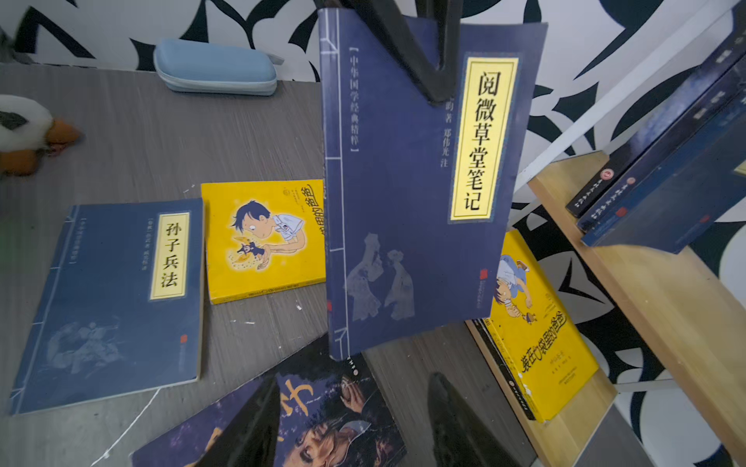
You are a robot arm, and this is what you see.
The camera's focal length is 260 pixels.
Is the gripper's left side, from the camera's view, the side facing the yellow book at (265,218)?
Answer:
yes
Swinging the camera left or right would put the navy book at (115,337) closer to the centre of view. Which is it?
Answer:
left
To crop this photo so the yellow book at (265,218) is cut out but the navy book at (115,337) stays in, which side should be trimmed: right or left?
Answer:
right
